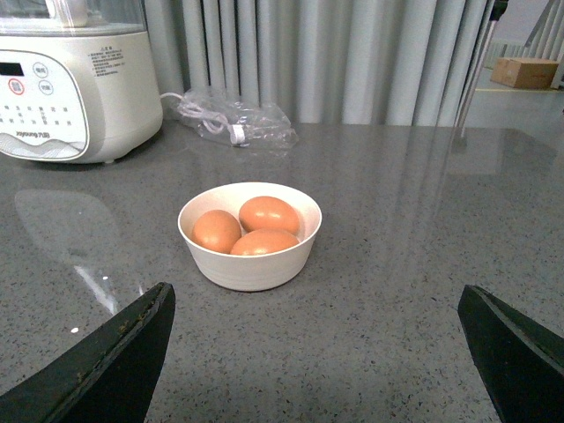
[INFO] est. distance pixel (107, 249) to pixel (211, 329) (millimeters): 148
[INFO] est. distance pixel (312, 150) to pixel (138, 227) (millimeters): 311
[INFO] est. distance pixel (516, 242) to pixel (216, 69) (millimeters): 563
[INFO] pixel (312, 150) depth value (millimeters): 571
